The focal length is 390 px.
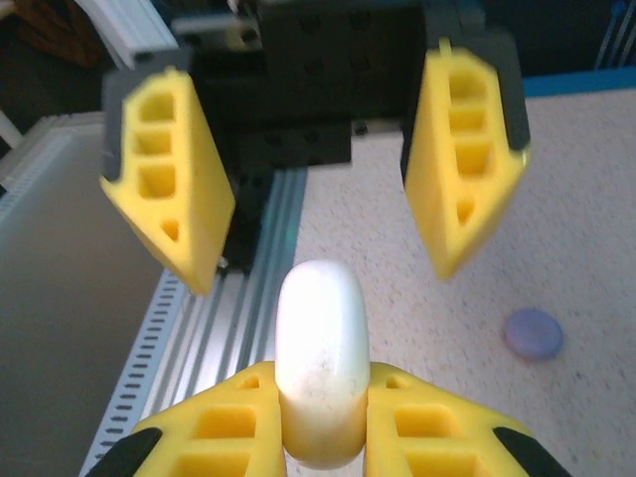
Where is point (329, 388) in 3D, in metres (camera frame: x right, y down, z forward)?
(0.002, 0.028, 0.074)

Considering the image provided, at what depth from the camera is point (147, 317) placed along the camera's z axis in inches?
17.96

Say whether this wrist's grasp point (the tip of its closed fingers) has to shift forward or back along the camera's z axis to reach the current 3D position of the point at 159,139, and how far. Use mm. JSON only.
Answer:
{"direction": "forward", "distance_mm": 19}

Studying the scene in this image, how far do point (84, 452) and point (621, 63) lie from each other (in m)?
0.937

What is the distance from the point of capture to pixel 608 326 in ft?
1.204

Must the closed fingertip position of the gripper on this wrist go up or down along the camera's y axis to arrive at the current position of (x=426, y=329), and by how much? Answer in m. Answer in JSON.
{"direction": "down", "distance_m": 0.054}

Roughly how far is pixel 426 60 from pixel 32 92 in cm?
230.6

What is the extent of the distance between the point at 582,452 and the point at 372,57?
1.133 feet

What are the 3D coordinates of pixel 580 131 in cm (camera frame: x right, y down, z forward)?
(37.6, -15.9, 55.3)

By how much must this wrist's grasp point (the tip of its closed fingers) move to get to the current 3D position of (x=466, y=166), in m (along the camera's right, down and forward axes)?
(0.040, -0.056, 0.016)

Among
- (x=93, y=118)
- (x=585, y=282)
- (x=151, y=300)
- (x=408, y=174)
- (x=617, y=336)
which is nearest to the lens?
(x=408, y=174)

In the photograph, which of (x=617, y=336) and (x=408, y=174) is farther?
(x=617, y=336)

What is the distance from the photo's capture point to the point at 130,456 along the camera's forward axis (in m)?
0.056

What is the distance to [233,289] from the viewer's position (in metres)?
0.464

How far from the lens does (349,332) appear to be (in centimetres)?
7.8

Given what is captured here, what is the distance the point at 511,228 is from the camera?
46.1 centimetres

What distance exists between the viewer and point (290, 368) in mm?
76

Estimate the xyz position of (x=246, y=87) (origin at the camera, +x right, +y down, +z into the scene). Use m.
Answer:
(-0.027, -0.057, 0.142)

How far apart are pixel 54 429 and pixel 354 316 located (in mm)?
447

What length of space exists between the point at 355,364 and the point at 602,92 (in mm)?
733

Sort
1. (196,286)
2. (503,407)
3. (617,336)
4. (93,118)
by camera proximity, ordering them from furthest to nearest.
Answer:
1. (93,118)
2. (617,336)
3. (503,407)
4. (196,286)

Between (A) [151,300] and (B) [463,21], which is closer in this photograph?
(B) [463,21]

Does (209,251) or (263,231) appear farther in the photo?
(263,231)

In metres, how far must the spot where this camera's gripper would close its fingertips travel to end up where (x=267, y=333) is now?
0.336

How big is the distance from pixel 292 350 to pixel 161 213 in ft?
0.179

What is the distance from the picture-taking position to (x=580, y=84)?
650 millimetres

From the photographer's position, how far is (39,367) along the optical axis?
1.438 feet
